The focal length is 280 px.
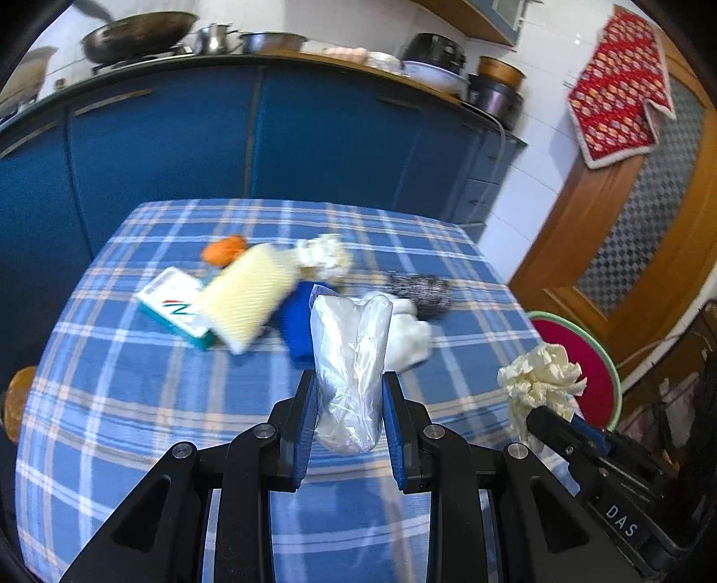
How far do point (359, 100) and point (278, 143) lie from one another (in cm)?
21.8

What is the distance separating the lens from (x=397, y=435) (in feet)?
0.256

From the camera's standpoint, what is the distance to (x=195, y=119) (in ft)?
1.185

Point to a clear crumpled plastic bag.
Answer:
(350,354)

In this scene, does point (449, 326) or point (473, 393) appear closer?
point (473, 393)

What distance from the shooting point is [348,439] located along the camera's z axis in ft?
0.332

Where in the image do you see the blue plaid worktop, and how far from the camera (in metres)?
(135,404), 0.149 metres

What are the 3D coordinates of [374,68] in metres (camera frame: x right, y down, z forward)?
(0.052, -0.551, 0.465)

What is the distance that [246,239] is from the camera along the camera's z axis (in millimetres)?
314

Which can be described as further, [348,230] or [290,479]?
[348,230]

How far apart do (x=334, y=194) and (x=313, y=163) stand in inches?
4.86

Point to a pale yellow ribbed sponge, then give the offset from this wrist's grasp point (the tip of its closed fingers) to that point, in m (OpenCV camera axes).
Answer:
(244,296), offset (-0.080, -0.042, 0.065)

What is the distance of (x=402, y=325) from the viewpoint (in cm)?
20.8

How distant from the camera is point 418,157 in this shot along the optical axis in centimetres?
75.4

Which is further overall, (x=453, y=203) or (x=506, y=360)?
(x=453, y=203)

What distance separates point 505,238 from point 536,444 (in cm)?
142.8

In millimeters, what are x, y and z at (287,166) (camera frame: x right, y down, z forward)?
(-146, -315, 555)

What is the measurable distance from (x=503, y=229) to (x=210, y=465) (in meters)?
1.553

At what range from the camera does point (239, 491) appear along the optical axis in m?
0.052

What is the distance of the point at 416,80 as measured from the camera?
60.7 centimetres

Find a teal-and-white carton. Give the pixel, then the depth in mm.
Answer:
(175,305), 198 mm
